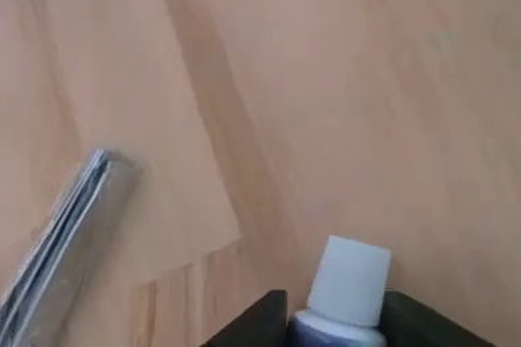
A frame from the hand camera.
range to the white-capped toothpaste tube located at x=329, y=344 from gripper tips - 2.7 centimeters
